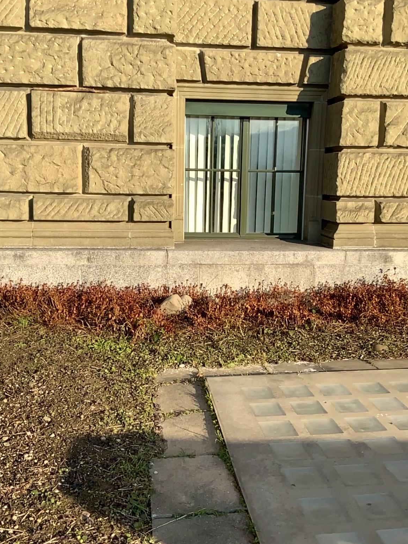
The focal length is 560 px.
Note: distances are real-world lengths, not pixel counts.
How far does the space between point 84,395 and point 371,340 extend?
2.38m

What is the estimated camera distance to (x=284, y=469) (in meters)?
2.67

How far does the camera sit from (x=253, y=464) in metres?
2.73

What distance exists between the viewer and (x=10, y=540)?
7.01ft

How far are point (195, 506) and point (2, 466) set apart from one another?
0.93 metres

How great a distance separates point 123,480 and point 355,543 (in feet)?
3.40

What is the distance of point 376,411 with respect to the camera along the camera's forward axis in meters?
3.29

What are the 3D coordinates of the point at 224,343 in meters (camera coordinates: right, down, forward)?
(0.16, 0.58, 4.56)

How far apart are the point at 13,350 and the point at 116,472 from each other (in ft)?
6.06

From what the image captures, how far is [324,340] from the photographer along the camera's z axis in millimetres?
4609

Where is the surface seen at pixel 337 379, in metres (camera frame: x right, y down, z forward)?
(0.91, 0.74, 3.85)

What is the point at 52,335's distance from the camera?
15.0ft

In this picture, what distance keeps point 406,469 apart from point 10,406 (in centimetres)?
216

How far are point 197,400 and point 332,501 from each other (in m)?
1.26

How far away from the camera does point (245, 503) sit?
95.2 inches

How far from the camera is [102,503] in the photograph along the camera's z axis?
240 centimetres

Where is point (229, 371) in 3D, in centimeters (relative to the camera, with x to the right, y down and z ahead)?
(18, 72, 404)

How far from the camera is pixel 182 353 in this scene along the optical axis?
438cm
